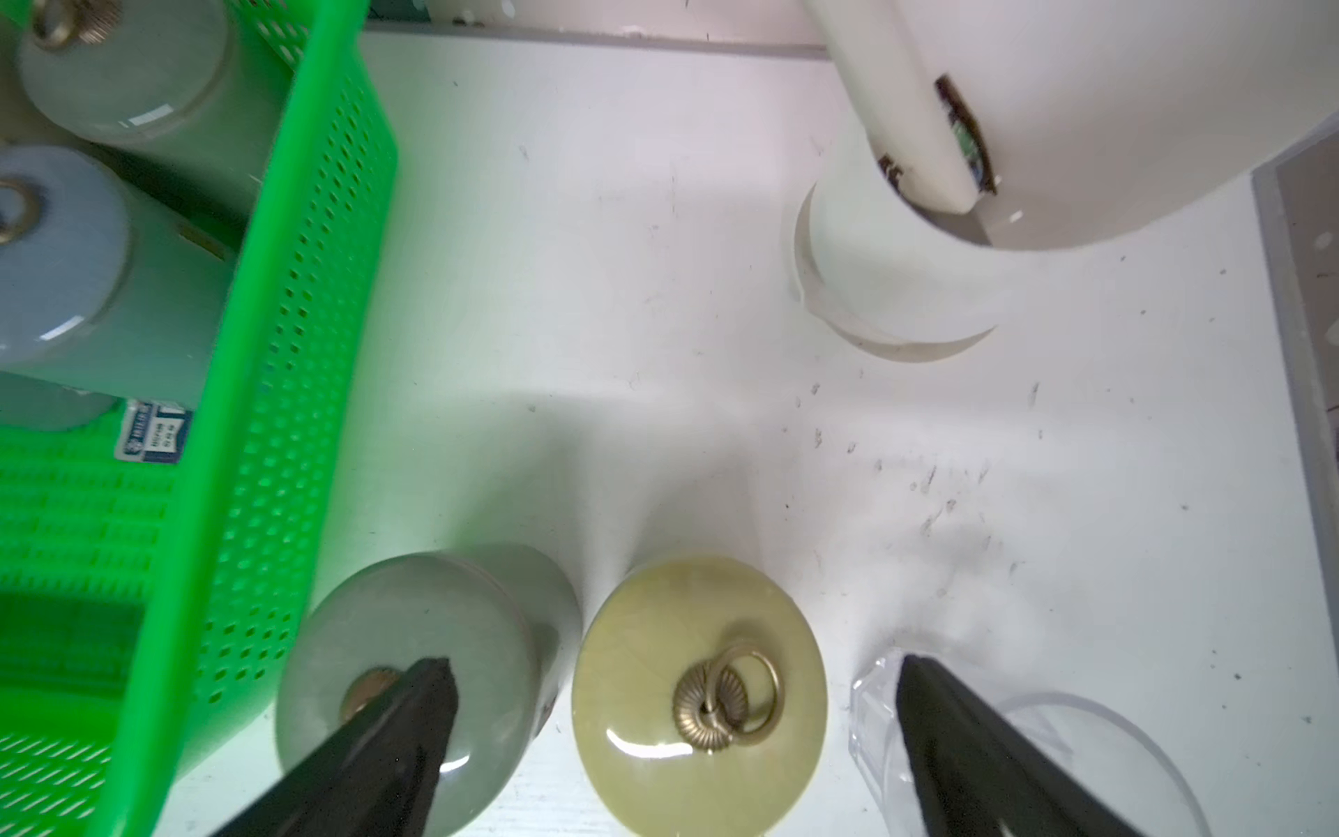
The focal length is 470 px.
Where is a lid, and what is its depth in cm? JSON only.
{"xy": [694, 608], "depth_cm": 14.2}
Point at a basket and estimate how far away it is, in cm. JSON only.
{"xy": [123, 585], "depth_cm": 22.8}
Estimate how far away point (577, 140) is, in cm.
27.9
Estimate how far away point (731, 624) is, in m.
0.14
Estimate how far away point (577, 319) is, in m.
0.26
